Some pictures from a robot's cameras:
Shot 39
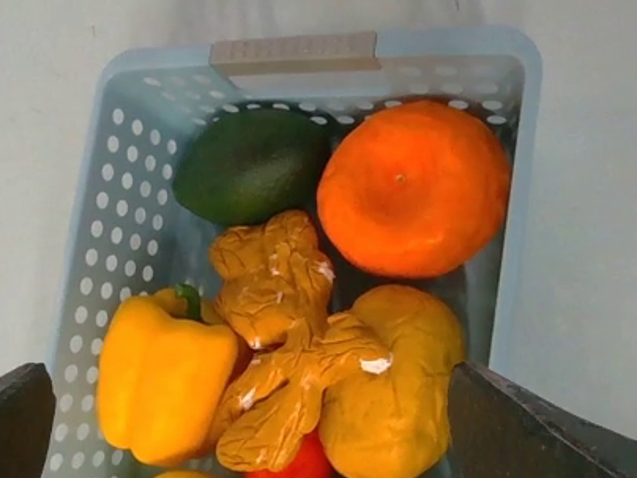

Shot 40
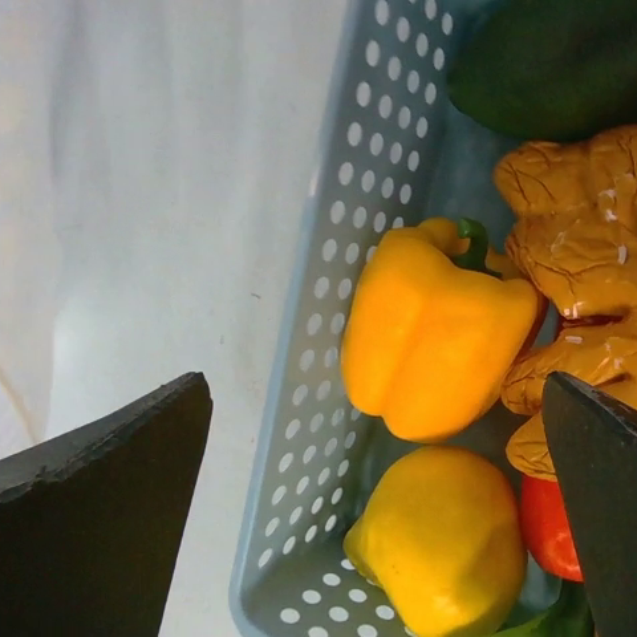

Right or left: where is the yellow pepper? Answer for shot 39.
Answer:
left
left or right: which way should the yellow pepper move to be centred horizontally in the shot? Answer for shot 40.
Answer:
left
